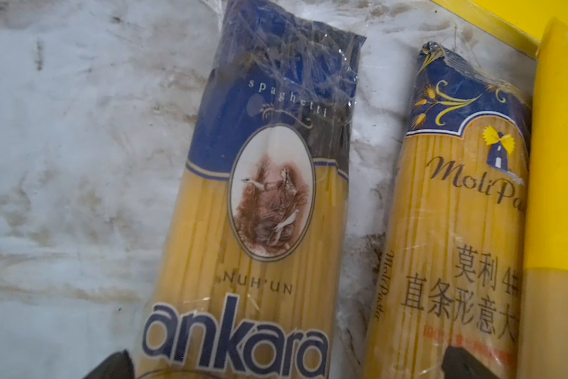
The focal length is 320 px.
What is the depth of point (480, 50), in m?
0.22
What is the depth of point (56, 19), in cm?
17.0
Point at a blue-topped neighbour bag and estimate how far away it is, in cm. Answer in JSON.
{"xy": [457, 259], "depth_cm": 14.5}
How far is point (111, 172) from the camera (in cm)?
15.4
